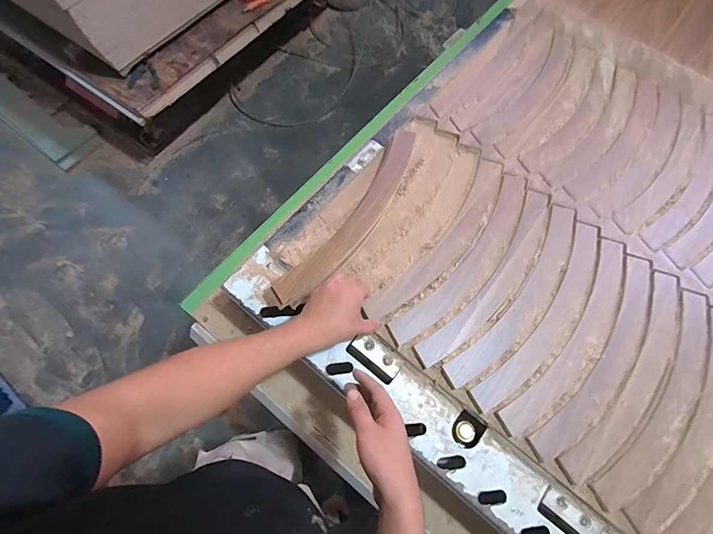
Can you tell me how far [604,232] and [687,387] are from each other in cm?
31.2

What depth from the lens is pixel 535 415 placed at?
61.3 centimetres

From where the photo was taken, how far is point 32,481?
242mm

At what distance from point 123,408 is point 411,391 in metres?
0.435

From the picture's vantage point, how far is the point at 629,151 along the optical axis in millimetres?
825

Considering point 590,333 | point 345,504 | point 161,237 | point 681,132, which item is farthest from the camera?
point 161,237

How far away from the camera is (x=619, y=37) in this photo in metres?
0.950

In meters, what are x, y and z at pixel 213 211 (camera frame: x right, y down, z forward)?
(-0.664, -0.256, 1.692)

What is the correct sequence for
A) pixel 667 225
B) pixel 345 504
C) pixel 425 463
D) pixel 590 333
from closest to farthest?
pixel 425 463
pixel 590 333
pixel 667 225
pixel 345 504

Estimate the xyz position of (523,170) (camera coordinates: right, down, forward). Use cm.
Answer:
(36.2, -20.9, 79.3)

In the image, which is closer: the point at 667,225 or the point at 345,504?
the point at 667,225

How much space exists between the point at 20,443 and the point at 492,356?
62.0 centimetres

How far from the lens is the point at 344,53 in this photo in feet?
6.897

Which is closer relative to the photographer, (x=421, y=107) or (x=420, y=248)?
(x=420, y=248)

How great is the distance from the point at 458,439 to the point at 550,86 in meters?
0.833

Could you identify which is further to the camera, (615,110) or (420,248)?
(615,110)

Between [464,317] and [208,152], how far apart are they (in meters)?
1.622

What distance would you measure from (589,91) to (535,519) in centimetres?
92.4

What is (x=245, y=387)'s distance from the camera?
0.471 m

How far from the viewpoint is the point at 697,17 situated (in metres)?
0.995

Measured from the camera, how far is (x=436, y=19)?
2.242 m

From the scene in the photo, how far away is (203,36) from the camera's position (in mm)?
1496

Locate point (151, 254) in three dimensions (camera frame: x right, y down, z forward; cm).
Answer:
(-88.1, -5.3, 157.5)
